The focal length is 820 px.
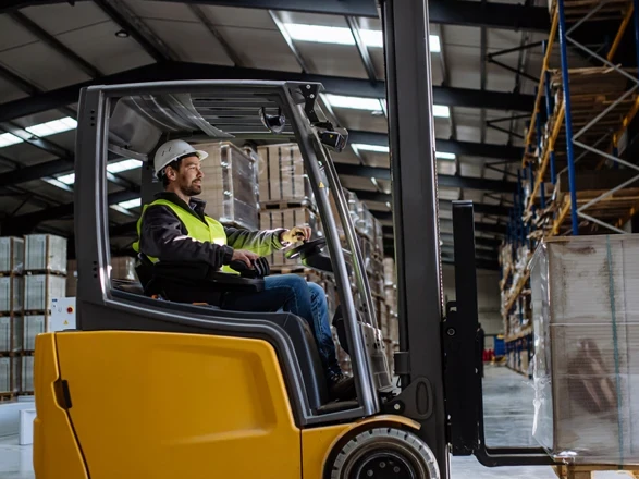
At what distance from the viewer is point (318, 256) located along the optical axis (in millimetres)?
3437

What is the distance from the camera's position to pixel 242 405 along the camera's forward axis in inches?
122

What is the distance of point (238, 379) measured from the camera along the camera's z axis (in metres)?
3.10

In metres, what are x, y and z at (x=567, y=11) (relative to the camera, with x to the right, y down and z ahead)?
(2.92, -2.68, 9.59)

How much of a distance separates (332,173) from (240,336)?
0.78 m

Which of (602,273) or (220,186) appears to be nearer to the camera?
(602,273)

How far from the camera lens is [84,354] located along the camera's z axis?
3.21m

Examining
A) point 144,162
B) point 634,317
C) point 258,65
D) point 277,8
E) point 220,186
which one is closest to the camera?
point 634,317

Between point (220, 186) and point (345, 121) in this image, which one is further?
point (345, 121)

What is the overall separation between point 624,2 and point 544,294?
7519mm

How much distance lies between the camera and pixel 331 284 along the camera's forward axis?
33.7 ft

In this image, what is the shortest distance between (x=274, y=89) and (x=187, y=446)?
55.3 inches

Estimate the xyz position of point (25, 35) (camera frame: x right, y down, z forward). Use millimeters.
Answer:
(-4358, -3027, 12406)

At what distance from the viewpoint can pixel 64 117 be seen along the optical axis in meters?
16.4

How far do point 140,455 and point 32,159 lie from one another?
16714mm

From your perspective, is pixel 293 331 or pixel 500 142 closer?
pixel 293 331

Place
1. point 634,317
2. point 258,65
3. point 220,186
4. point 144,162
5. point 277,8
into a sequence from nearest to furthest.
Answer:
point 634,317
point 144,162
point 220,186
point 277,8
point 258,65

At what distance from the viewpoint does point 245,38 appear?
507 inches

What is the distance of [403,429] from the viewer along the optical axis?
306cm

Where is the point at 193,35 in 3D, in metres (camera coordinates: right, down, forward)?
(-1.98, -3.21, 13.05)

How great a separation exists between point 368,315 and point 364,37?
29.1 ft

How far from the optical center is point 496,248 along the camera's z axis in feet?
108

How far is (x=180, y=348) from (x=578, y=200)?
23.3 feet
